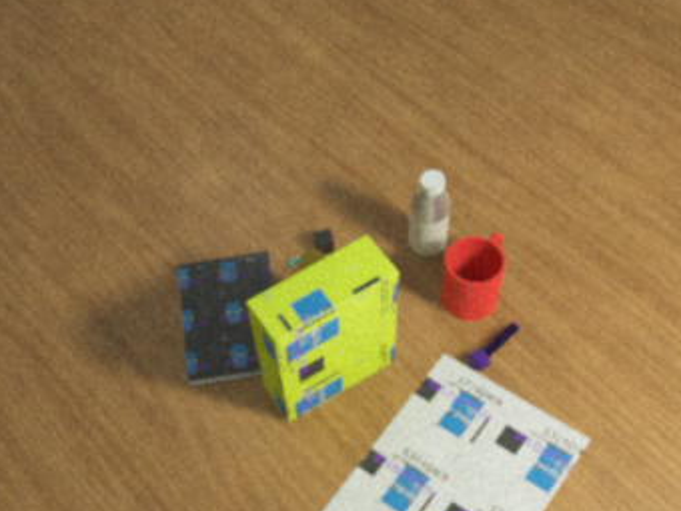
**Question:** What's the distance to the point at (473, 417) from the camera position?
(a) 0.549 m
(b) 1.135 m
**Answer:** b

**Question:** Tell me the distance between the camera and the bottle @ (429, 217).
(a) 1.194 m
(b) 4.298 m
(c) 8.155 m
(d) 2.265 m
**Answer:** a

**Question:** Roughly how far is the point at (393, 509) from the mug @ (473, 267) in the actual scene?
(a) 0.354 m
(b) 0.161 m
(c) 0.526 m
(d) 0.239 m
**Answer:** a

